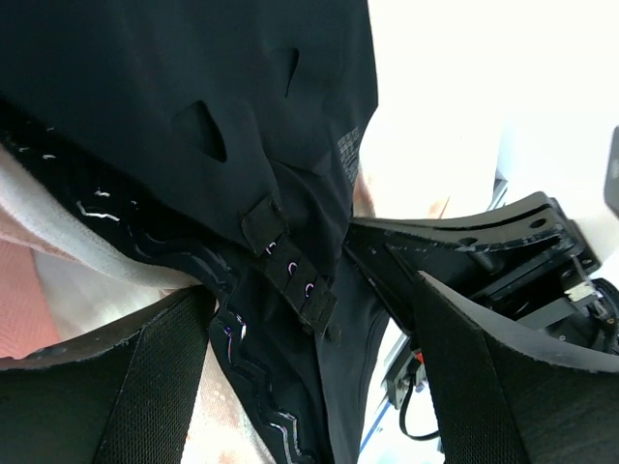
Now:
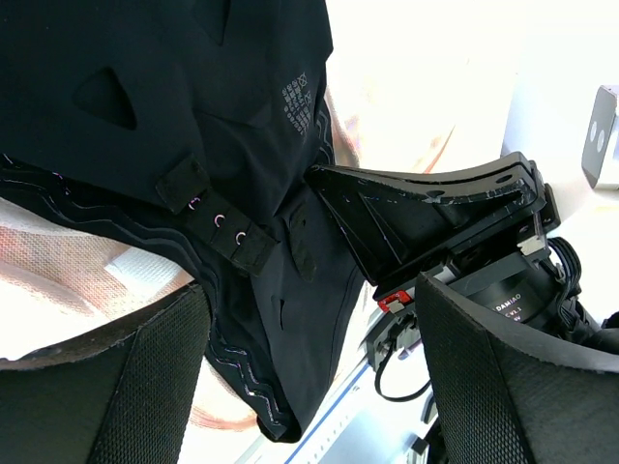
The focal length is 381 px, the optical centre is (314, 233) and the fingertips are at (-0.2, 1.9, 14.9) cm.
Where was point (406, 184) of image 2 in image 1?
[435, 232]
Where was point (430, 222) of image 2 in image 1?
[463, 269]
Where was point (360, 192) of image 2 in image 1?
[386, 243]
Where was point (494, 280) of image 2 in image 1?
[540, 326]
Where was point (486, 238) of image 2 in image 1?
[527, 283]
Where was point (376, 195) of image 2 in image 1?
[404, 245]
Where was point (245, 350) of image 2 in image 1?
[294, 415]
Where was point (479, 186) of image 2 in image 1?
[512, 231]
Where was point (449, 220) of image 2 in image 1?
[483, 267]
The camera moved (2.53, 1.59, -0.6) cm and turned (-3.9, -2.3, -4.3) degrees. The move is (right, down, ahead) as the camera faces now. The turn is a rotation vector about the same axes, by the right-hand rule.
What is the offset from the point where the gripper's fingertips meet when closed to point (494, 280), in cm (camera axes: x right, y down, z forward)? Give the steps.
In image 1: (540, 326)
Lens distortion: small
Without the rotation = (540, 326) rotated by (3.9, 2.3, 4.3) degrees = (551, 318)
Shift in x = 551 - 494 = 57 px
Pixels from centre = 551 - 314 = 237 px
Depth = (focal length * move right - pixels from centre * move ahead) / shift = (381 * 2.53 - 237 * (-0.6)) / 57 = (963.93 - (-142.2)) / 57 = 1106.13 / 57 = 19.4 cm
Right of the camera = (x - centre x) * depth / focal length = (494 - 314) * 19.4 / 381 = 9.2 cm
Down from the camera = (y - centre y) * depth / focal length = (280 - 233) * 19.4 / 381 = 2.4 cm
From the fingertips = (right, down, depth) - fingertips = (9.2, 2.4, 19.4) - (-0.2, 1.9, 14.9) = (9.4, 0.5, 4.5) cm
Is that point where the fingertips would close? no
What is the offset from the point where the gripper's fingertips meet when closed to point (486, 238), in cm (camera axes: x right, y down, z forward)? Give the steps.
In image 1: (527, 283)
Lens distortion: small
Without the rotation = (527, 283) rotated by (3.9, 2.3, 4.3) degrees = (542, 274)
Shift in x = 542 - 486 = 56 px
Pixels from centre = 542 - 314 = 228 px
Depth = (focal length * move right - pixels from centre * move ahead) / shift = (381 * 2.53 - 228 * (-0.6)) / 56 = (963.93 - (-136.8)) / 56 = 1100.73 / 56 = 19.7 cm
Right of the camera = (x - centre x) * depth / focal length = (486 - 314) * 19.7 / 381 = 8.9 cm
Down from the camera = (y - centre y) * depth / focal length = (238 - 233) * 19.7 / 381 = 0.3 cm
From the fingertips = (right, down, depth) - fingertips = (8.9, 0.3, 19.7) - (-0.2, 1.9, 14.9) = (9.1, -1.6, 4.8) cm
Is that point where the fingertips would close? no
